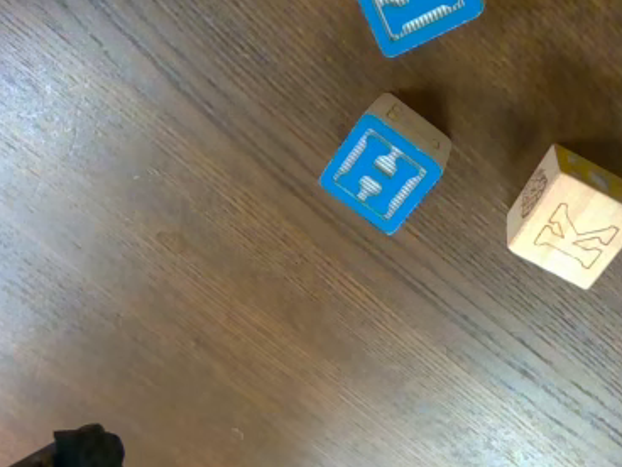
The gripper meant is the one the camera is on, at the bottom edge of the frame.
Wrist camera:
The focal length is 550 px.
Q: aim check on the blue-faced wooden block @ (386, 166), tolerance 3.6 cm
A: Yes.
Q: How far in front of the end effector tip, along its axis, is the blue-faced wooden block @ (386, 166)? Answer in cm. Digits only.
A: 9.2
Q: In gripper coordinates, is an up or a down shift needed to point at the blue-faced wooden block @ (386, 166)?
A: up
